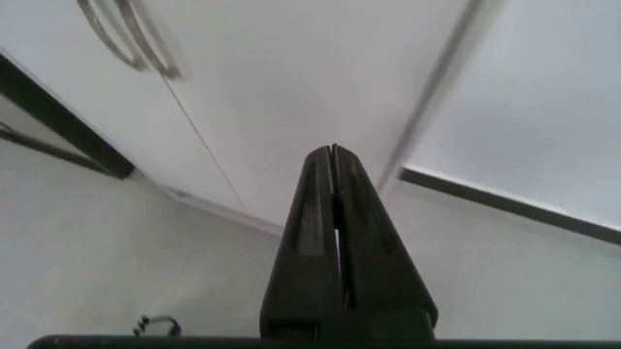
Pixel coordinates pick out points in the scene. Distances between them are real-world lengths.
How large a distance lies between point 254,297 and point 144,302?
0.31m

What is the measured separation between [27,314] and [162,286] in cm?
38.4

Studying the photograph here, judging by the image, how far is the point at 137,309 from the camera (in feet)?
2.84

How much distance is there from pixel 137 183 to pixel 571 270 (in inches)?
50.87

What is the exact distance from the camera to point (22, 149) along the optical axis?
1.09 metres

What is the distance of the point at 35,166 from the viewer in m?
1.06

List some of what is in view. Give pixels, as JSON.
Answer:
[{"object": "handles", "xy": [139, 33]}]

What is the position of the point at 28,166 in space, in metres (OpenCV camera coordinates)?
(-0.937, -0.023, 1.064)

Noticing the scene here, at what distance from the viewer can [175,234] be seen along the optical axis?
0.94 metres

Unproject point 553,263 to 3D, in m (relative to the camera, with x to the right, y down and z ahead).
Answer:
(0.672, 0.246, 0.849)

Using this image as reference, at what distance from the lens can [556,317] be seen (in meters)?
0.80

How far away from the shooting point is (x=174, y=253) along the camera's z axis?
35.96 inches

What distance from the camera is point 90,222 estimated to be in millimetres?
968

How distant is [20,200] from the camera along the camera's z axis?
101.5 cm

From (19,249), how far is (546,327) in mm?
1488
